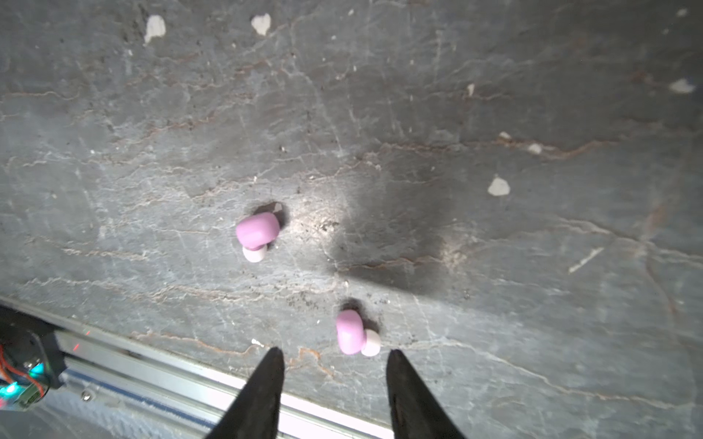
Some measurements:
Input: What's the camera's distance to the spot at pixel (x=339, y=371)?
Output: 15.2 centimetres
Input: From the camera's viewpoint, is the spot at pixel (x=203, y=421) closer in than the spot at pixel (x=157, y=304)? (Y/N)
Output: N
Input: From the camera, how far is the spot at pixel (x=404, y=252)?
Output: 11.7 centimetres
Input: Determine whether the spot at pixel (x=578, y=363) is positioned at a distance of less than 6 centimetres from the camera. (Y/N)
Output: N
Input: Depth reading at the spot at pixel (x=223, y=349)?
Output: 17.1 centimetres
